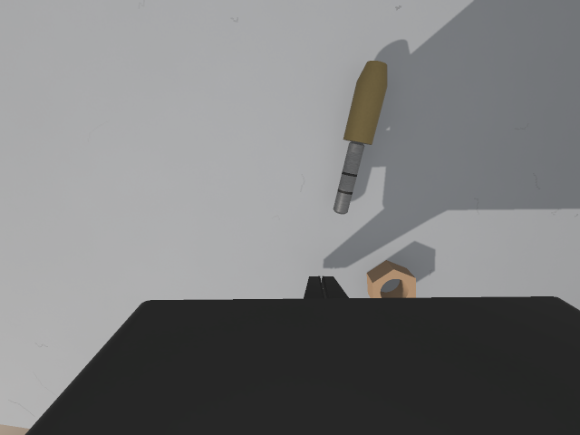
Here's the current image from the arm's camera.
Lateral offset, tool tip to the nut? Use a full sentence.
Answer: Relative to the jaws, the side-to-side position of the nut is 2.9 cm to the right.
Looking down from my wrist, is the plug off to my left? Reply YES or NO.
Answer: NO
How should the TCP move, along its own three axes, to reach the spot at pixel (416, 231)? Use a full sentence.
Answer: In the end effector's own frame, reaching the spot at pixel (416, 231) takes a move of 4.4 cm to the right, 2.2 cm up and 0.6 cm forward.
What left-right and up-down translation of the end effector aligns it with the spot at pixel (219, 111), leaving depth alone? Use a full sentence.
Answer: The in-plane displacement between the gripper axis and the spot at pixel (219, 111) amounts to 4.3 cm to the left and 7.4 cm up.
